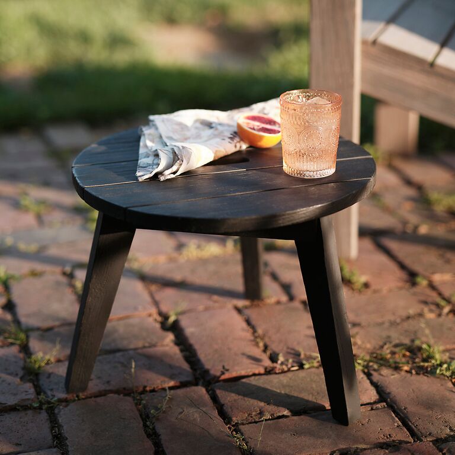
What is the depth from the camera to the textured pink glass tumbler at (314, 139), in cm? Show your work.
Edges: (310, 89), (310, 178)
Real size parallel to the image plane: about 22.0 cm
Size in pixels = 178 - 89 = 89 px
Focal length: about 700 px
Depth = focal length * real size / size in pixels = 700 * 22.0 / 89 = 173.0 cm
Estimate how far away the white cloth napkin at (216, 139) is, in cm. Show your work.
Edges: (139, 146), (279, 121)
Real size parallel to the image plane: about 39.4 cm
Size in pixels = sqrt((279 - 139)^2 + (146 - 121)^2) = 142 px
Depth = focal length * real size / size in pixels = 700 * 39.4 / 142 = 194.2 cm
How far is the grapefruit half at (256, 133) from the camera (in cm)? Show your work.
Edges: (237, 130), (280, 130)
Real size parallel to the image plane: about 12.1 cm
Size in pixels = 280 - 237 = 43 px
Depth = focal length * real size / size in pixels = 700 * 12.1 / 43 = 197.0 cm
